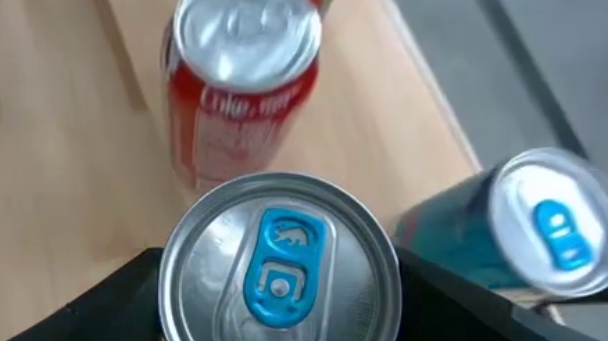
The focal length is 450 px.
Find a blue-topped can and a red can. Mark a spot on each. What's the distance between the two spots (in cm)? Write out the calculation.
Blue-topped can: pixel (524, 230), depth ≈ 15.2 cm
Red can: pixel (242, 39), depth ≈ 16.7 cm
Gap in the image plane ≈ 11.9 cm
Depth gap = 16.7 - 15.2 = 1.5 cm
Total distance = sqrt(gap in the image plane^2 + depth gap^2) = sqrt(11.9^2 + 1.5^2) = 12.0 cm
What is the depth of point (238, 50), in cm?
16.6
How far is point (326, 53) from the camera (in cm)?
32.2
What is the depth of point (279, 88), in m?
0.168
